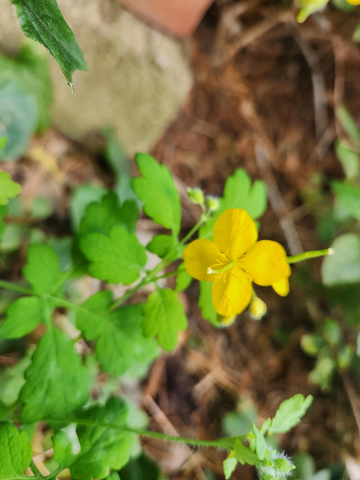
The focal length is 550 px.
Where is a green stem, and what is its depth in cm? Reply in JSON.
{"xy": [152, 434], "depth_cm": 12.0}
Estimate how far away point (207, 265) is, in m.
0.125
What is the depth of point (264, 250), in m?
0.120
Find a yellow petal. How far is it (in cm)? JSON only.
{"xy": [265, 262], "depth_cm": 12.0}
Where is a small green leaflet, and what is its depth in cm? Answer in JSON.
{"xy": [54, 379], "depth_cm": 13.1}
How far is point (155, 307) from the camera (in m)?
0.136
